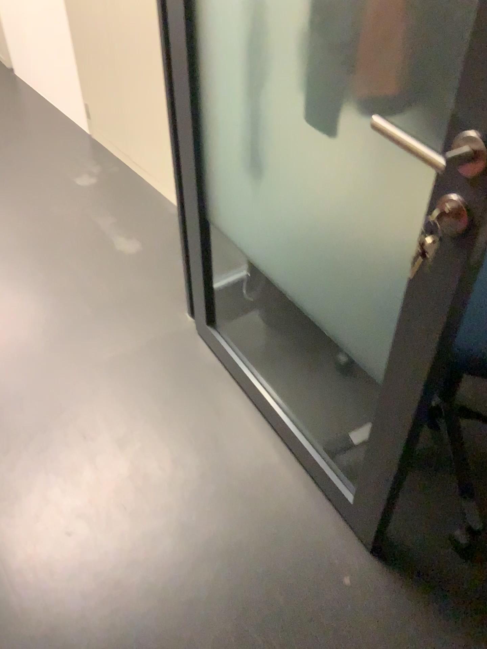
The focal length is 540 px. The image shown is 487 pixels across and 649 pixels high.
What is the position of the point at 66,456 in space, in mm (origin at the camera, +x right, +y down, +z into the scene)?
(-505, 397, 1553)

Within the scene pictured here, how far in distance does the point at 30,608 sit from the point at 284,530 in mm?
623

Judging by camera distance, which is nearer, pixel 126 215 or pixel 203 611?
pixel 203 611

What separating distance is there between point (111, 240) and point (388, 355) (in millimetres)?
1678

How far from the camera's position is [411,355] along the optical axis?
0.92 m

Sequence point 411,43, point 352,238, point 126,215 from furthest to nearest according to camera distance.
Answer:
point 126,215 > point 352,238 > point 411,43

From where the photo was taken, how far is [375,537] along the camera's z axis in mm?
1304

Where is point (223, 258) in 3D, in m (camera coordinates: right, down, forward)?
(-0.08, -0.24, 2.22)

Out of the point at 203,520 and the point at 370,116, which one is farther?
the point at 203,520

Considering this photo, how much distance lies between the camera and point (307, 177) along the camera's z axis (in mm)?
1029

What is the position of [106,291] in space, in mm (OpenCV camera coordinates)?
(-527, -101, 2105)

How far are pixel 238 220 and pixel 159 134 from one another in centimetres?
126

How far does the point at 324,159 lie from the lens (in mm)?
963

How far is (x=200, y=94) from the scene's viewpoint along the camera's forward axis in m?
1.29

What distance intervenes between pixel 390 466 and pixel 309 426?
515mm

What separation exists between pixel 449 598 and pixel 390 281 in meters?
0.82

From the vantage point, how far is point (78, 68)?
2.99 meters

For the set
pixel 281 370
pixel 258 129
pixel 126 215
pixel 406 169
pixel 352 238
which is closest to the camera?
pixel 406 169

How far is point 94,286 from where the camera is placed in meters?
2.13

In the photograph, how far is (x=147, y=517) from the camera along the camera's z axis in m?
1.41

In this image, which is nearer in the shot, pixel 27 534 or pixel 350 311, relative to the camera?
pixel 350 311

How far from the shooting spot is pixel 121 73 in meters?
2.46

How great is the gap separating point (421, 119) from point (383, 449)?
24.7 inches
